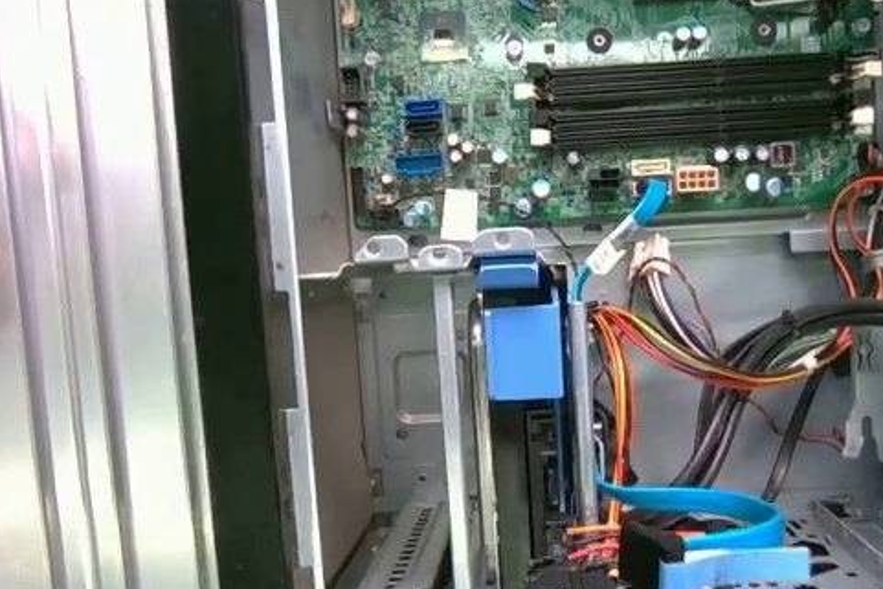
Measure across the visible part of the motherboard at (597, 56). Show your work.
Physical span ≈ 23.8 cm
Edge pixels: (340, 56), (869, 56)
Apparent span = 869 - 340 = 529 px
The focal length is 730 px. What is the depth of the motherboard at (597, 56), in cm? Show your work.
Distance = focal length × physical span / apparent span = 730 × 23.8 / 529 = 32.8 cm
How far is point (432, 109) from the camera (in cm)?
33.2
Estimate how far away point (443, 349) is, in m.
0.208
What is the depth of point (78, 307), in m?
0.368
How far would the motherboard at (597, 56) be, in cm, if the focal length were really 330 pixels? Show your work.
Distance = focal length × physical span / apparent span = 330 × 23.8 / 529 = 14.8 cm
